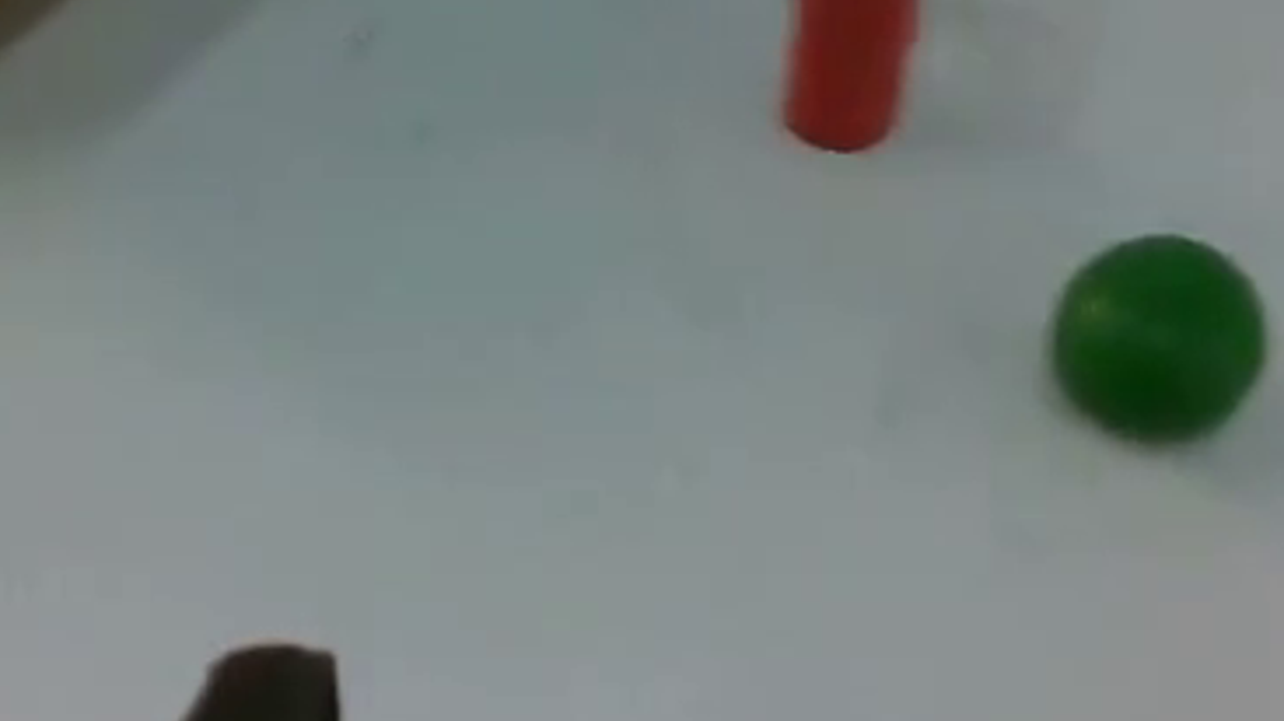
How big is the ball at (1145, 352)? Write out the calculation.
True size ≈ 4.3 cm
Edge pixels: (1085, 413), (1233, 265)
Size in pixels = √((1233 - 1085)² + (413 - 265)²) = 209 px
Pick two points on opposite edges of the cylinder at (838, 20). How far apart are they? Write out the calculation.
True size ≈ 2.7 cm
Edge pixels: (797, 16), (915, 30)
Size in pixels = √((915 - 797)² + (30 - 16)²) = 119 px
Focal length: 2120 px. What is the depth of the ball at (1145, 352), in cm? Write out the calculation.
Depth = focal length · true size / size in pixels = 2120 · 4.3 / 209 = 43.6 cm
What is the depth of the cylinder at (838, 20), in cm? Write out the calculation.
Depth = focal length · true size / size in pixels = 2120 · 2.7 / 119 = 48.1 cm
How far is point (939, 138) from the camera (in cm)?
52.6
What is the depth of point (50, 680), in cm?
43.6
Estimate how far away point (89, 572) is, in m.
0.453
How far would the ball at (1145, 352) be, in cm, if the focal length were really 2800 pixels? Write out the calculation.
Depth = focal length · true size / size in pixels = 2800 · 4.3 / 209 = 57.6 cm
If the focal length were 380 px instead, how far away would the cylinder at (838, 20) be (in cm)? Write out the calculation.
Depth = focal length · true size / size in pixels = 380 · 2.7 / 119 = 8.6 cm
